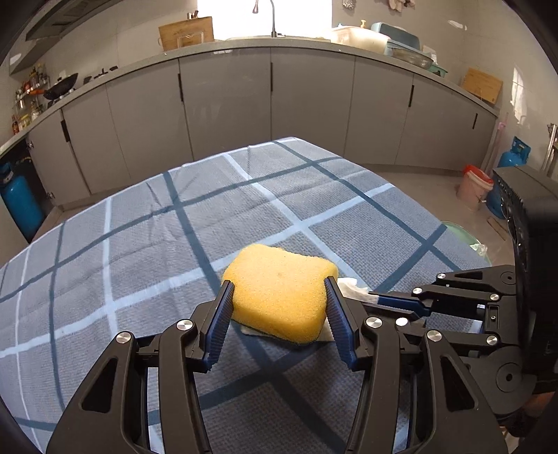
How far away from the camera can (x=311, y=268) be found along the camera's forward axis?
4.98 inches

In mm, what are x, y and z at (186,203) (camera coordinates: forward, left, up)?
(248, 111, 31)

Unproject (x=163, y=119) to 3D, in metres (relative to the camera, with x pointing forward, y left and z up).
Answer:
(0.873, 0.568, 0.547)

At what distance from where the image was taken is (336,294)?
9.8 centimetres

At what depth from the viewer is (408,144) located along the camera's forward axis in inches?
45.28

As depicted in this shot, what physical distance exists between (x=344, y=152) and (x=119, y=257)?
122.9 centimetres

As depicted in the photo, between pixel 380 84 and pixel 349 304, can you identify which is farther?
pixel 380 84

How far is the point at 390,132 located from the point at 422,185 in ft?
1.490

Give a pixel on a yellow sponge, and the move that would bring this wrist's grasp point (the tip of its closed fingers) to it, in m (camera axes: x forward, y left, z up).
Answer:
(284, 290), offset (-0.016, -0.005, 0.002)

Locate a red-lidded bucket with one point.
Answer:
(474,185)

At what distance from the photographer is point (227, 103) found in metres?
0.888

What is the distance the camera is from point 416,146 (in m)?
1.164

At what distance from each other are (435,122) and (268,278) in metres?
1.597

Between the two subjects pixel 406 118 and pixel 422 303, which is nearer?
pixel 422 303

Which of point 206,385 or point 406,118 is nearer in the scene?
point 206,385

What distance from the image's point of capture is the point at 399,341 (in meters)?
0.061

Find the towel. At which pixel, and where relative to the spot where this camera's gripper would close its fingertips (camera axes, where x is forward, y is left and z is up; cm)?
(351, 288), offset (1.8, -5.5, -0.9)

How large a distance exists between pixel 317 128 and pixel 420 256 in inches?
40.14

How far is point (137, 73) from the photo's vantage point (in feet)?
2.175

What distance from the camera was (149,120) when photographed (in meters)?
0.854
